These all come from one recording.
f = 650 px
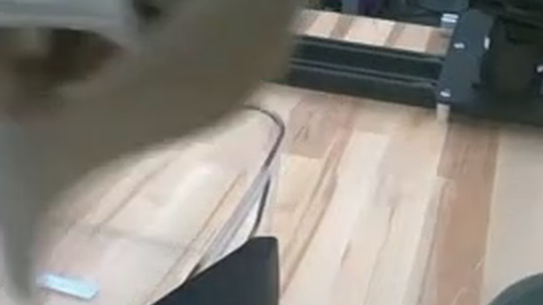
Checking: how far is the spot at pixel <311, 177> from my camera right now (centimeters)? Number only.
48.3
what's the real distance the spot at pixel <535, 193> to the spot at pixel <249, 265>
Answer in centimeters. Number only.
41.4
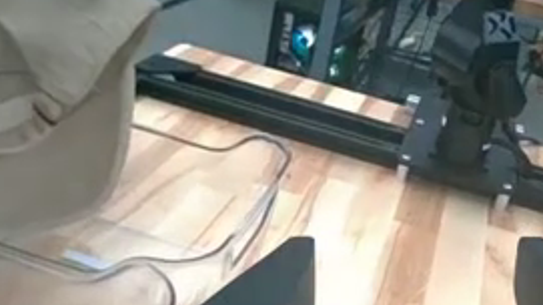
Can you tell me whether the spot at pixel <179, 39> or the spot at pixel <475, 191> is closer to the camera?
spot at pixel <475, 191>
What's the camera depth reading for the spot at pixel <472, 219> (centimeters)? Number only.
60.9
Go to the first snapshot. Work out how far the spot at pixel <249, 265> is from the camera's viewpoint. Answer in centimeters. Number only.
9.3
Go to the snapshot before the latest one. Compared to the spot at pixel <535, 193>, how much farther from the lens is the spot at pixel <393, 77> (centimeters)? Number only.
12.9
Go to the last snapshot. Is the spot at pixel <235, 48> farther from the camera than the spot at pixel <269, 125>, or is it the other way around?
spot at pixel <235, 48>
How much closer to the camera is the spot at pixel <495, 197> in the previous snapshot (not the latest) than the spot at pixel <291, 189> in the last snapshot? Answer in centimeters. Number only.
16.0
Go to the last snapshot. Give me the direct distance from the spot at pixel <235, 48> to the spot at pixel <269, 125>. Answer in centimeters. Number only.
270.7
